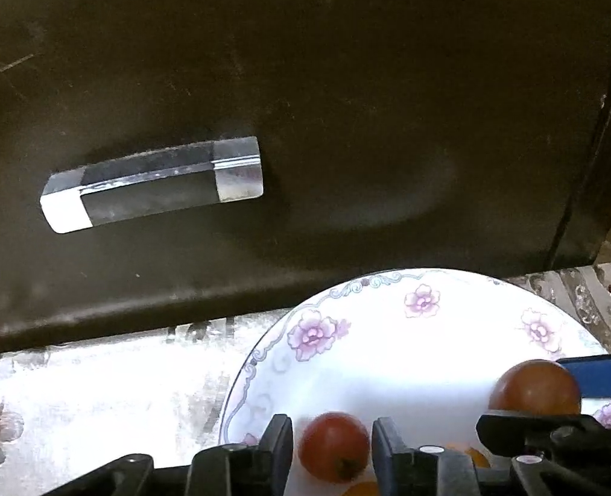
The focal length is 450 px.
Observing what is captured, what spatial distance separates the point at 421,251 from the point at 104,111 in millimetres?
170

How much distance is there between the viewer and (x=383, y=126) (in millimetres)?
186

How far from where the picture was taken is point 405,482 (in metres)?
0.09

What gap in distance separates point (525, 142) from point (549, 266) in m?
0.10

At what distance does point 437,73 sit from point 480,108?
0.03 meters

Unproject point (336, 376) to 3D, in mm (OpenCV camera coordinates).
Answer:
(14, 57, 195)

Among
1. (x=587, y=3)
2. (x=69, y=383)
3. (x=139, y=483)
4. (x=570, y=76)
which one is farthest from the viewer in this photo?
(x=69, y=383)

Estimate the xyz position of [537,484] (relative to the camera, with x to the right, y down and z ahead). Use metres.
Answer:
(0.046, 0.046, 0.072)

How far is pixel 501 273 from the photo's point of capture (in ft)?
0.85

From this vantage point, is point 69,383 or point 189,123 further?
point 69,383

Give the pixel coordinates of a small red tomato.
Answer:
[334,447]

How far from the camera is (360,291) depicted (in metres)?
0.21

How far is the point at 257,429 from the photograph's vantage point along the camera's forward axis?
0.17 m

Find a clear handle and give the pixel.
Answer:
[152, 185]

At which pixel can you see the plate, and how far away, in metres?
(390,302), 0.212 metres

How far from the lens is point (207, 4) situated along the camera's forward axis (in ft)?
0.46

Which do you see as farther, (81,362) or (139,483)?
(81,362)

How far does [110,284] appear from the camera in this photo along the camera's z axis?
0.21 metres

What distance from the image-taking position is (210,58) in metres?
0.15

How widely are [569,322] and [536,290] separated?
5.7cm
